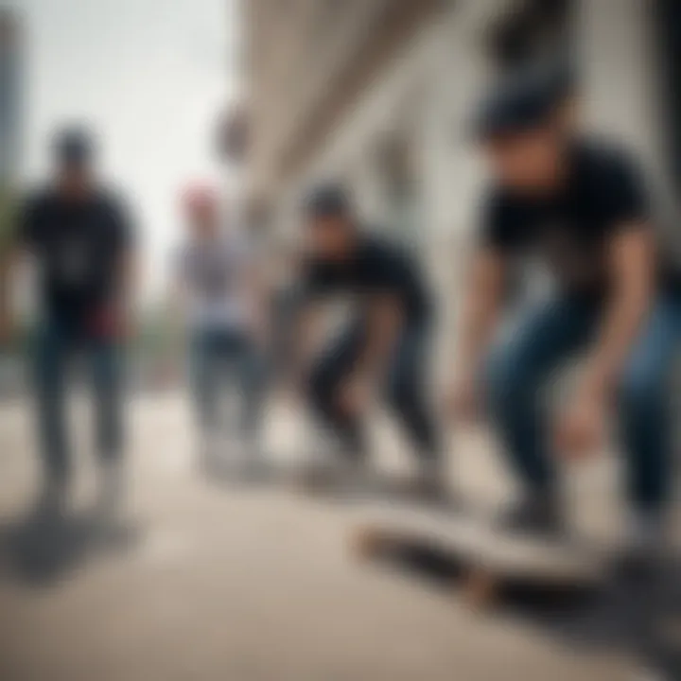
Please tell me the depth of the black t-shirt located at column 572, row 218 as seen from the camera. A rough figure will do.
299 centimetres
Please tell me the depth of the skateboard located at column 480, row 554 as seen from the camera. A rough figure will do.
296 centimetres
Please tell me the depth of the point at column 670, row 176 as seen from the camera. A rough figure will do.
296 centimetres
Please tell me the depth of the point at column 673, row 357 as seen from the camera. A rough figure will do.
294 centimetres
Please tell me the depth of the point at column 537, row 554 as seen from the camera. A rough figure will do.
296 centimetres
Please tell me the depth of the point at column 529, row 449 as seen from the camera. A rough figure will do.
296 centimetres
